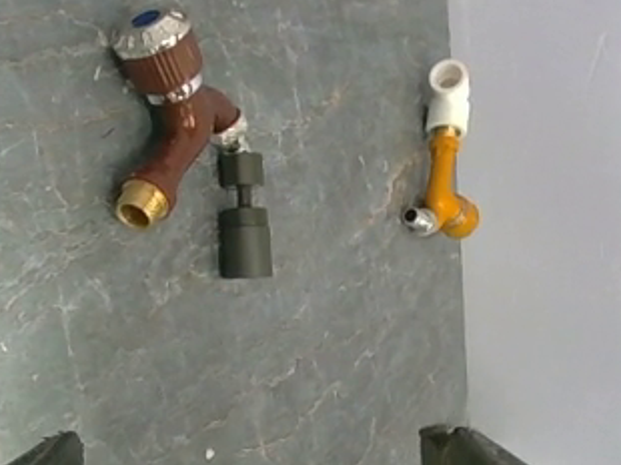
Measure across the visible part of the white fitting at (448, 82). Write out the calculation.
Real span: about 6.0 cm
Opposite edges: (448, 59), (448, 125)
Span in the image = 125 - 59 = 66 px
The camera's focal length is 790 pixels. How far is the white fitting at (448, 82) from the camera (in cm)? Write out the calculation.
Depth = focal length * real span / span in the image = 790 * 6.0 / 66 = 71.8 cm
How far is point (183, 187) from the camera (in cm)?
42.5
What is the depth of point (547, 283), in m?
0.819
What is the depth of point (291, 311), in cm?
52.5
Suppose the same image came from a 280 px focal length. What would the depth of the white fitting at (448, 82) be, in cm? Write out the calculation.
Depth = focal length * real span / span in the image = 280 * 6.0 / 66 = 25.5 cm
